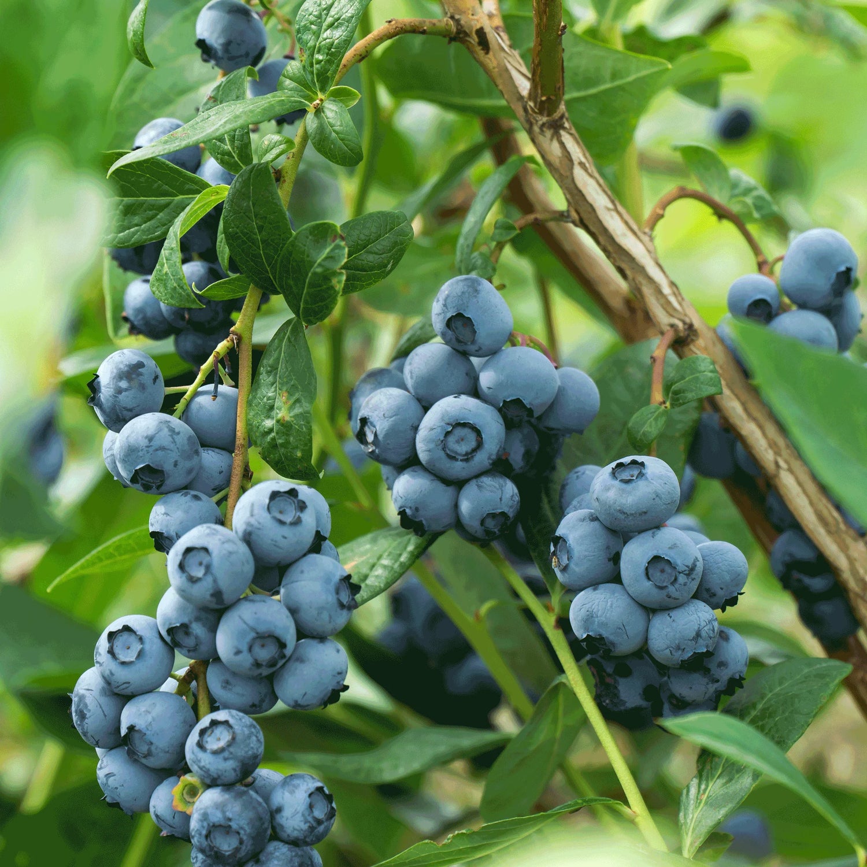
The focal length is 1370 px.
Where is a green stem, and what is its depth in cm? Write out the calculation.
Pixel: (582, 697)
Edges: (492, 546), (666, 851)
Size in pixels = √((666 - 492)² + (851 - 546)²) = 351 px
True size ≈ 6.3 cm
Distance from the camera = focal length × true size / size in pixels = 1370 × 6.3 / 351 = 24.6 cm
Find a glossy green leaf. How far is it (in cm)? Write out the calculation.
Pixel: (285, 403)
Edges: (285, 323), (287, 478)
Size in pixels = √((287 - 285)² + (478 - 323)²) = 155 px
True size ≈ 2.6 cm
Distance from the camera = focal length × true size / size in pixels = 1370 × 2.6 / 155 = 23.0 cm
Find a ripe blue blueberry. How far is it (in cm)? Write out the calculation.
Pixel: (459, 438)
Edges: (419, 459), (500, 418)
Size in pixels = √((500 - 419)² + (459 - 418)²) = 91 px
True size ≈ 1.6 cm
Distance from the camera = focal length × true size / size in pixels = 1370 × 1.6 / 91 = 24.1 cm
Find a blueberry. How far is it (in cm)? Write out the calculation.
Pixel: (636, 493)
Edges: (593, 502), (680, 485)
Size in pixels = √((680 - 593)² + (502 - 485)²) = 89 px
True size ≈ 1.5 cm
Distance from the camera = focal length × true size / size in pixels = 1370 × 1.5 / 89 = 23.1 cm
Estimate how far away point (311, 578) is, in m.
0.218
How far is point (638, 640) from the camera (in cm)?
23.9
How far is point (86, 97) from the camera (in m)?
0.164
